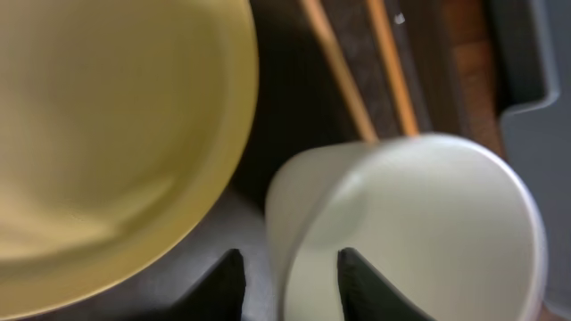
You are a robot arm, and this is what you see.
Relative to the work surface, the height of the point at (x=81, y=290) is 16 mm.
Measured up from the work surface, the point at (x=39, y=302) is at 15 mm.
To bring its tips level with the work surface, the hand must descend 53 mm.
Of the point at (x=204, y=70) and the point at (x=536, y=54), the point at (x=204, y=70) is lower.
